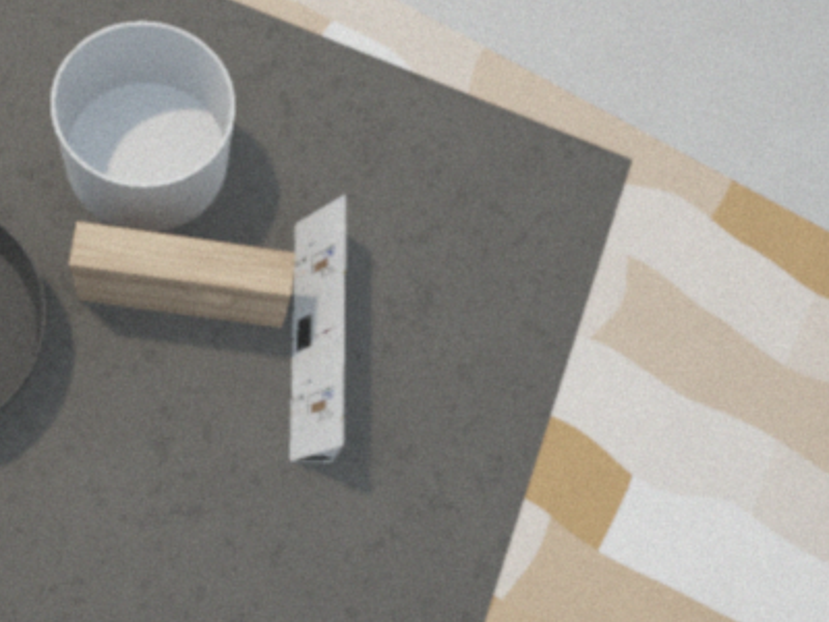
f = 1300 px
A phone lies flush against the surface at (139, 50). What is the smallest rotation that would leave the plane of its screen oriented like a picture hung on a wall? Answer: 1°.
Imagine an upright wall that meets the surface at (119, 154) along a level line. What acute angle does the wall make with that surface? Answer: 90°.
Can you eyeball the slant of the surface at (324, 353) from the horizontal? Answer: 66°.
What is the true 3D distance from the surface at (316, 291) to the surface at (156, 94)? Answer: 0.17 meters.
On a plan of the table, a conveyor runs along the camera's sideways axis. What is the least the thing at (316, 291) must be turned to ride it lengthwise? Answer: 90°.
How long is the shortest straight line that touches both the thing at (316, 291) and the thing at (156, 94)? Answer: 0.05 meters.
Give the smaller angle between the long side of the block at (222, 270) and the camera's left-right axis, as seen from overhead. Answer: 5°.
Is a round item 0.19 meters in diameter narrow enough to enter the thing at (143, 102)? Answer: No.
